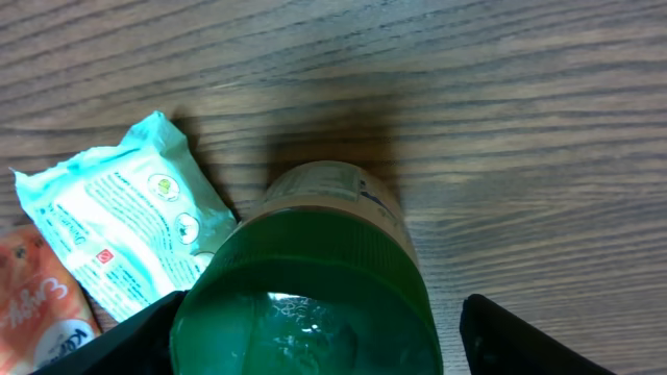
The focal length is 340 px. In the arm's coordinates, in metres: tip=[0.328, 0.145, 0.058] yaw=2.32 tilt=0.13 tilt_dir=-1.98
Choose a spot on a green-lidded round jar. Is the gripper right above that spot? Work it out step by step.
Green-lidded round jar: pixel (306, 305)
Going straight down, the gripper lands at: (338, 219)
Offset right in the picture ≈ -0.003 m
Offset up in the picture ≈ 0.020 m (as if seen from straight overhead; perspective puts the point's pixel below the landing spot)
Picture right, in the arm's axes = (cos(yaw), sin(yaw)) = (cos(2.32), sin(2.32)) = (-0.681, 0.732)
Picture up, in the arm's axes = (-sin(yaw), cos(yaw)) = (-0.732, -0.681)
Move = offset right · picture right + offset up · picture up = -0.003 · (-0.681, 0.732) + 0.020 · (-0.732, -0.681) = (-0.013, -0.016) m
Goal = tip + move = (0.328, 0.145) + (-0.013, -0.016) = (0.315, 0.129) m
Distance to move = √((-0.013)² + (-0.016)²) = 0.021 m
Lined up (within 0.02 m)? 0.021 ≥ 0.02, so no
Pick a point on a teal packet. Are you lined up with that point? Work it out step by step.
Teal packet: pixel (130, 215)
Going straight down, the gripper lands at: (338, 219)
Offset right in the picture ≈ -0.082 m
Offset up in the picture ≈ 0.009 m
Picture right, in the arm's axes = (cos(yaw), sin(yaw)) = (cos(2.32), sin(2.32)) = (-0.681, 0.732)
Picture up, in the arm's axes = (-sin(yaw), cos(yaw)) = (-0.732, -0.681)
Move = offset right · picture right + offset up · picture up = -0.082 · (-0.681, 0.732) + 0.009 · (-0.732, -0.681) = (0.049, -0.066) m
Goal = tip + move = (0.328, 0.145) + (0.049, -0.066) = (0.377, 0.079) m
Distance to move = √(0.049² + (-0.066)²) = 0.082 m
Lined up (within 0.02 m)? 0.082 ≥ 0.02, so no
